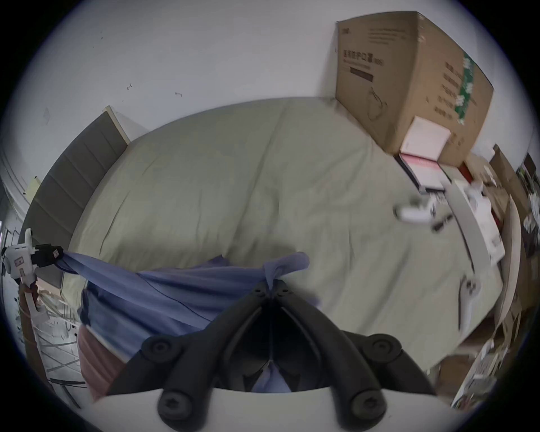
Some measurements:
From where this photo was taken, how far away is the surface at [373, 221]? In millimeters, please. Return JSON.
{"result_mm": 286}
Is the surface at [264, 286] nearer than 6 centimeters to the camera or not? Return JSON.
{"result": false}
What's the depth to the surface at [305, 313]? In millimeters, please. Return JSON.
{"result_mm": 68}
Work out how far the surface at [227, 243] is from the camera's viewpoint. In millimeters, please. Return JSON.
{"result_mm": 295}
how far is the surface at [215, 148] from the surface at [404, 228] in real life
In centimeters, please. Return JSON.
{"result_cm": 58.4}
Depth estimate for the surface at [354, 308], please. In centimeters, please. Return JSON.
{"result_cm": 20.7}
